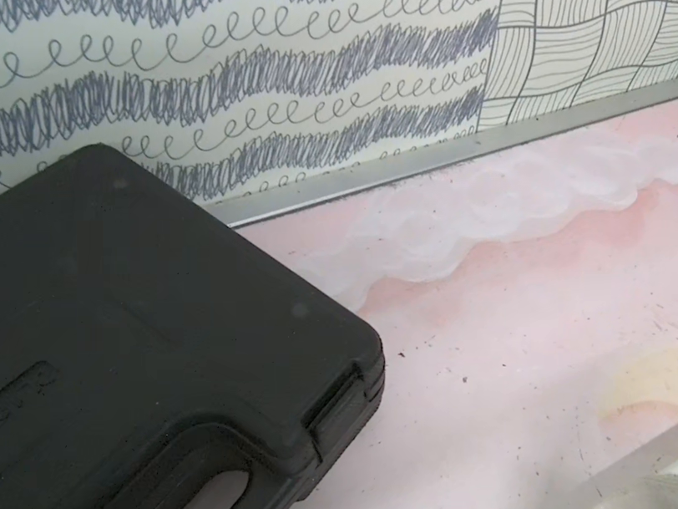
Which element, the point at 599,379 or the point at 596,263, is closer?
the point at 599,379

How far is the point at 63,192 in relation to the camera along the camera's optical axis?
312 millimetres

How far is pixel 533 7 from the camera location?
400mm

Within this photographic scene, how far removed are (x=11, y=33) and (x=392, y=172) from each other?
0.693 feet

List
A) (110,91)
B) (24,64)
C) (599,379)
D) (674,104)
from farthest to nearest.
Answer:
(674,104) > (110,91) > (24,64) > (599,379)

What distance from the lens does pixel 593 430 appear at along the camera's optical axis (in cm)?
28.4

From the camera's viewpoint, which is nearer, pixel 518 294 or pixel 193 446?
pixel 193 446

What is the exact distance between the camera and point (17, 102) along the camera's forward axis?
33.4 cm

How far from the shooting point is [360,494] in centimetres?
27.4

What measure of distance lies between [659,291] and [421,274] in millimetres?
162

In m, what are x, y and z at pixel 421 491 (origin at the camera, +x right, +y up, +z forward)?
(0.041, -0.111, 0.272)

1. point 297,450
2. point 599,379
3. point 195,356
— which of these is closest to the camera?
point 297,450

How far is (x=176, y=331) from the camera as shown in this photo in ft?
0.857

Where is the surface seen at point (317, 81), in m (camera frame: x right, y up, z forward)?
(-0.008, 0.098, 0.381)

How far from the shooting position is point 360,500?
0.273 m

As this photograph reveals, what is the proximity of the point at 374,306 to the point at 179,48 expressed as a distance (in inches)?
6.31

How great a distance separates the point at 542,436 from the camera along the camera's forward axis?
284mm

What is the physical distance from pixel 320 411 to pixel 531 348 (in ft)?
0.472

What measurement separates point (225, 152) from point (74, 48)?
0.304 feet

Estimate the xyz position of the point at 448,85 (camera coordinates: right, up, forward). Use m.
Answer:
(0.083, 0.114, 0.421)

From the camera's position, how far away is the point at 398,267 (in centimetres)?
36.1

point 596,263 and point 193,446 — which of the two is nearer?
point 193,446

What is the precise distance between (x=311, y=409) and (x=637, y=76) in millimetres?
439
